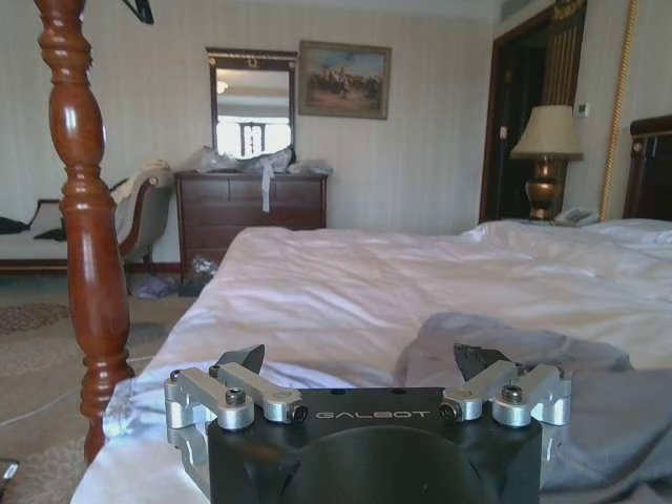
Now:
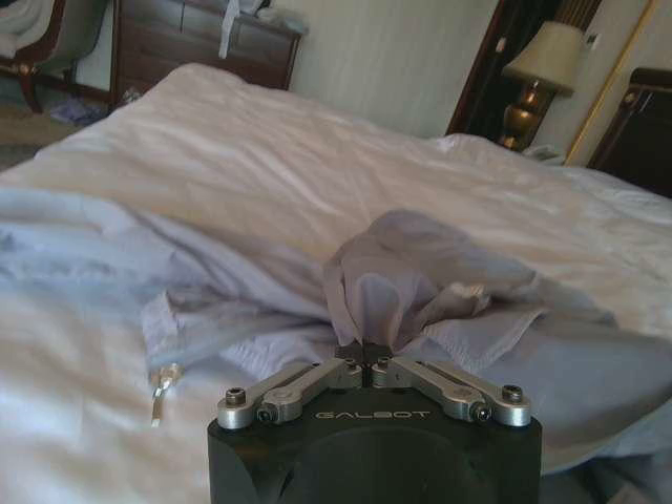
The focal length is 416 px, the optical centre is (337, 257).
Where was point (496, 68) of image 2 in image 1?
[505, 153]
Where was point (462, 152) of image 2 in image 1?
[494, 238]
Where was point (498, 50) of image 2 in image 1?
[502, 137]
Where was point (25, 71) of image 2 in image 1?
[120, 266]
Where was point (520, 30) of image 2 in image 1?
[516, 116]
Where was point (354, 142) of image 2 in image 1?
[393, 258]
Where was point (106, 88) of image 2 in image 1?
[177, 261]
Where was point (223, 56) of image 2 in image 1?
[266, 210]
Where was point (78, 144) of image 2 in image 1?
[192, 321]
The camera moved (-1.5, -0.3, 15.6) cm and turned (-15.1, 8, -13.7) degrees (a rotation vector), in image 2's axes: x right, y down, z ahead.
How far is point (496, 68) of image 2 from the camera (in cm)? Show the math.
In image 1: (505, 153)
Lens distortion: small
With the camera's turn undone = (505, 153) rotated by (15.1, -8, 13.7) degrees = (487, 75)
Shift in x = 487 − 496 = -9 px, too small to triangulate
Depth by eye ≈ 355.1 cm
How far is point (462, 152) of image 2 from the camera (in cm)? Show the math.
In image 1: (494, 238)
Lens distortion: small
With the camera's turn undone = (494, 238) rotated by (15.1, -8, 13.7) degrees = (448, 160)
Shift in x = 448 − 462 = -14 px
Pixels from centre = 448 − 337 = 111 px
Depth = (focal length × move right − pixels from centre × move ahead) / shift = (416 × (-1.5) − 111 × 15.6) / (-14) = (-624 − 1731.6) / (-14) = -2355.6 / (-14) = 168.3 cm
